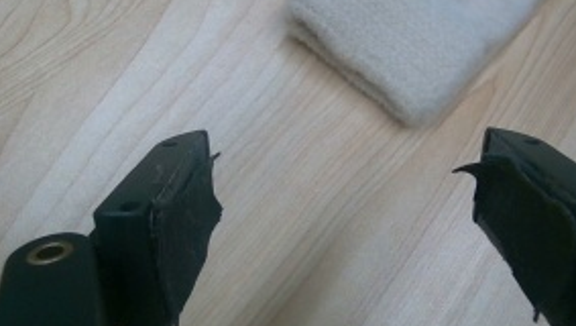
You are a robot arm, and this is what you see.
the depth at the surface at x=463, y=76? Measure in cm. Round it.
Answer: The surface at x=463, y=76 sits about 18 cm away.
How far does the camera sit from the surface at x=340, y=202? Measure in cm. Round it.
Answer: It's about 17 cm away.
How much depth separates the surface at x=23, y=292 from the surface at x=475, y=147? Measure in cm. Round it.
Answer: It's 11 cm deeper.
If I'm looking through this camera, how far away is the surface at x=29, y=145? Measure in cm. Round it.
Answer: Estimated at 17 cm.
